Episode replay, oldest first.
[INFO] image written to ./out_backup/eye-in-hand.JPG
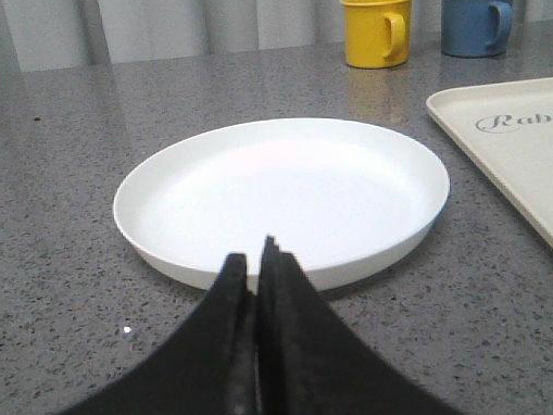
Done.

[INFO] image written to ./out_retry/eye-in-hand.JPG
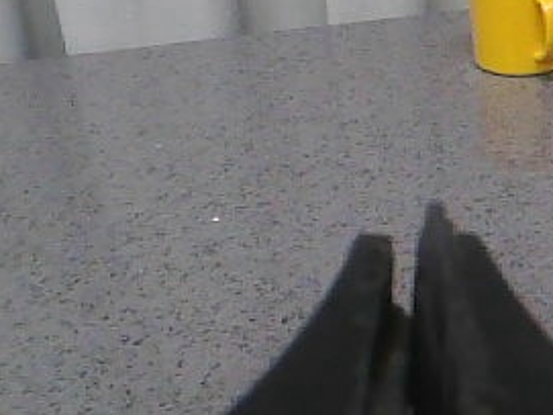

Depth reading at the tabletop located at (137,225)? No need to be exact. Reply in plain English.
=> The tabletop located at (137,225) is at a depth of 21 inches.
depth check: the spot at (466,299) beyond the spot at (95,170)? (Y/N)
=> N
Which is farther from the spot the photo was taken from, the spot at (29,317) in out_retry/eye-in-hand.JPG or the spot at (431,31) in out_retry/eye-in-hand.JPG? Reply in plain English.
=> When the spot at (29,317) in out_retry/eye-in-hand.JPG and the spot at (431,31) in out_retry/eye-in-hand.JPG are compared by camera distance, the farther is the spot at (431,31) in out_retry/eye-in-hand.JPG.
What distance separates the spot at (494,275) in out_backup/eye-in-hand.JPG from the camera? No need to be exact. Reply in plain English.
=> From where the picture was taken, the spot at (494,275) in out_backup/eye-in-hand.JPG is about 10 inches away.
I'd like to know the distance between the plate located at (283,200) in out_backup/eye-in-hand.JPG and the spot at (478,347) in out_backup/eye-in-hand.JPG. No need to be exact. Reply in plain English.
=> The distance from the plate located at (283,200) in out_backup/eye-in-hand.JPG to the spot at (478,347) in out_backup/eye-in-hand.JPG is 6 inches.
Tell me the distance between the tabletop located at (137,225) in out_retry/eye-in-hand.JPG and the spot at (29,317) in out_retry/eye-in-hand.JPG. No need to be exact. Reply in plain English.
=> The segment joining the tabletop located at (137,225) in out_retry/eye-in-hand.JPG and the spot at (29,317) in out_retry/eye-in-hand.JPG has a length of 3 inches.
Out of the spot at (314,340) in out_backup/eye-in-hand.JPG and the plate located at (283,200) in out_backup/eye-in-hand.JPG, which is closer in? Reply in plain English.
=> Between the spot at (314,340) in out_backup/eye-in-hand.JPG and the plate located at (283,200) in out_backup/eye-in-hand.JPG, the one that comes first in depth is the spot at (314,340) in out_backup/eye-in-hand.JPG.
